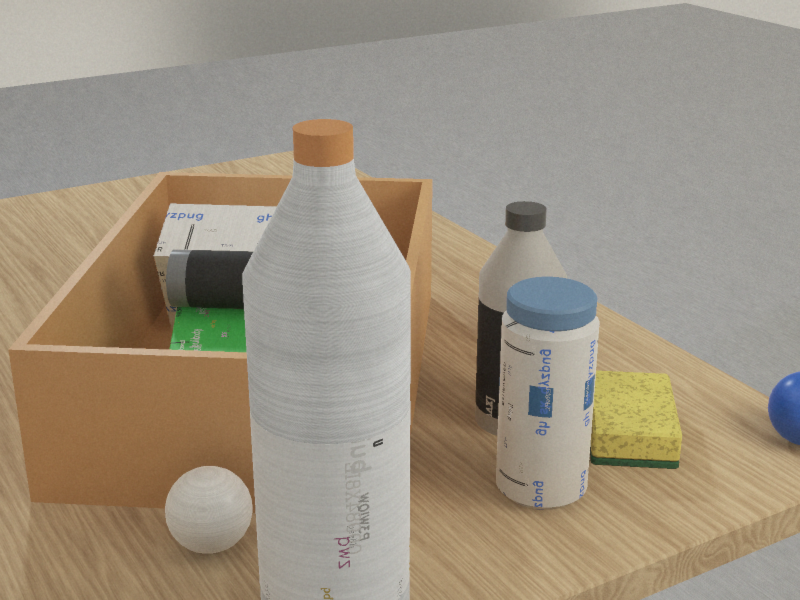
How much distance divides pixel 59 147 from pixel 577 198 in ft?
6.110

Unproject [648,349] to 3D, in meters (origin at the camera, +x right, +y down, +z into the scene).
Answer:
(0.221, 0.044, 1.071)

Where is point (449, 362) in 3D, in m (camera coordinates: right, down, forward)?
(0.043, 0.054, 1.048)

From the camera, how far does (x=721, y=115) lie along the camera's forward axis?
15.448ft

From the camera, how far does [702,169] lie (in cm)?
408.7

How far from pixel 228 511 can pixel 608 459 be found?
29.1 cm

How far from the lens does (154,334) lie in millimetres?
1092

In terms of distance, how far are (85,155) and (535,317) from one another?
368.4 cm

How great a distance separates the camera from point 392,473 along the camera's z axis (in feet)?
2.130

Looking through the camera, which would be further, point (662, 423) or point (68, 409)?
point (662, 423)

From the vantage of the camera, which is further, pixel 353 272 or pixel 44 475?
pixel 44 475

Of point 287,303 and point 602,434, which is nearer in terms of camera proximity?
point 287,303

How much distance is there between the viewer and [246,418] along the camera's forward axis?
80.8 cm

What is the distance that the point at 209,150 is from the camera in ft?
14.054

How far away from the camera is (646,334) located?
1.099 meters

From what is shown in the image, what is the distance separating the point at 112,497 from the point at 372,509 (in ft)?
0.890

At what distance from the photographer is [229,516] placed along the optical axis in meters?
0.769
